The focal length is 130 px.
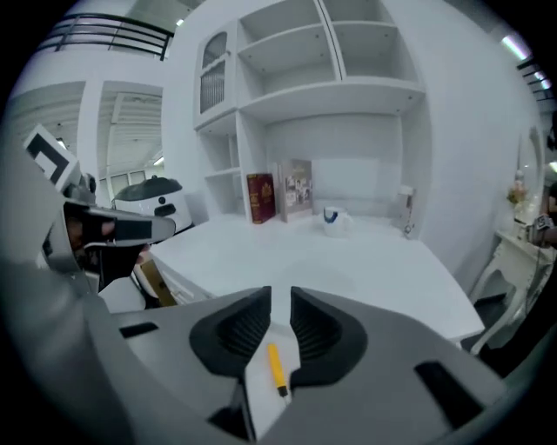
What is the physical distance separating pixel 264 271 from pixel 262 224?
12.65 inches

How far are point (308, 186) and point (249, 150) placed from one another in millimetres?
326

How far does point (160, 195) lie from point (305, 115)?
103.5 centimetres

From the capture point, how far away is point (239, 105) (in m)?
0.423

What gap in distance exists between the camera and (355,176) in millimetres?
578

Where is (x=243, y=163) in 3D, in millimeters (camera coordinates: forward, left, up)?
(526, 160, 248)

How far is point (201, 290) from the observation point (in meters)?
0.257

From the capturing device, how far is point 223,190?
779mm

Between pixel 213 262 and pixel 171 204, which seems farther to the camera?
pixel 171 204

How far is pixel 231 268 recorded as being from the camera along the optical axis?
0.313 metres

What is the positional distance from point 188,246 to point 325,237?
1.648ft

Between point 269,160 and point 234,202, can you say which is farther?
point 234,202

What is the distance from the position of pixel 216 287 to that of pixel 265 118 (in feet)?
2.424

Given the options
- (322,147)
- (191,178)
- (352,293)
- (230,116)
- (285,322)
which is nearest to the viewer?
(285,322)

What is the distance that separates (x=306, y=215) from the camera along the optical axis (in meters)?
0.659

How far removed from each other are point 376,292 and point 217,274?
357 mm

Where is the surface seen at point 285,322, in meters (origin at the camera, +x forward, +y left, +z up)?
(0.181, -0.007, -0.162)

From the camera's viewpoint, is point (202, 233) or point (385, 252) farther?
point (202, 233)

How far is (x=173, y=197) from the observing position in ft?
2.700

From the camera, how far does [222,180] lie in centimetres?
76.0

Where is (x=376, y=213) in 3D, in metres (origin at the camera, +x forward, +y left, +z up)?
(0.582, -0.488, 0.042)

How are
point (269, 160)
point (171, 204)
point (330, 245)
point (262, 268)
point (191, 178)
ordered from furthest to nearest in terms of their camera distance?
point (191, 178)
point (171, 204)
point (269, 160)
point (330, 245)
point (262, 268)

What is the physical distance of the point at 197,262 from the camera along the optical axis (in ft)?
1.117
